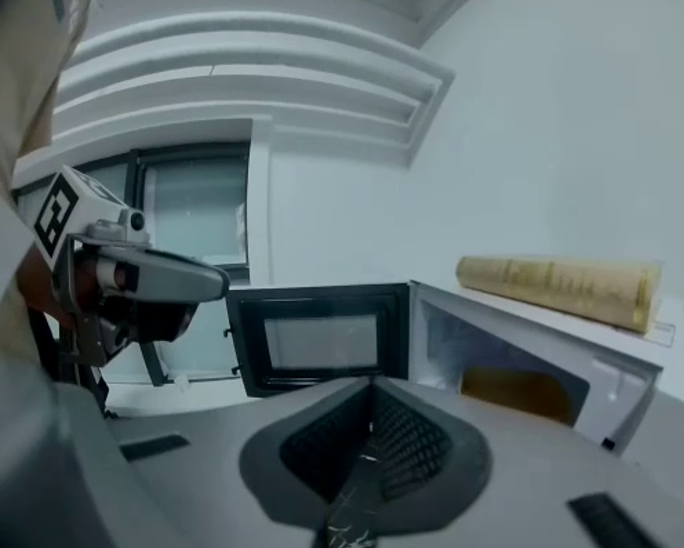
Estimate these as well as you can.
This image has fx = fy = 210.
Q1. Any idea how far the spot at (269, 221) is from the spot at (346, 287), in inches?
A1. The distance is about 36.6 in.

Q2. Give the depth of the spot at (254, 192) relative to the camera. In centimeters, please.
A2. The depth is 106.6 cm.

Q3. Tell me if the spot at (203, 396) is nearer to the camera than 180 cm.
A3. yes

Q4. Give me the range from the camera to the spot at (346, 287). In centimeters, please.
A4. The camera is 36.3 cm from the spot at (346, 287).

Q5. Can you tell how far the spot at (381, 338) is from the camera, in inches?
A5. The depth is 15.2 in.

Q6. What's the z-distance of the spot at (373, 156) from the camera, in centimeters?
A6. The camera is 122.5 cm from the spot at (373, 156).

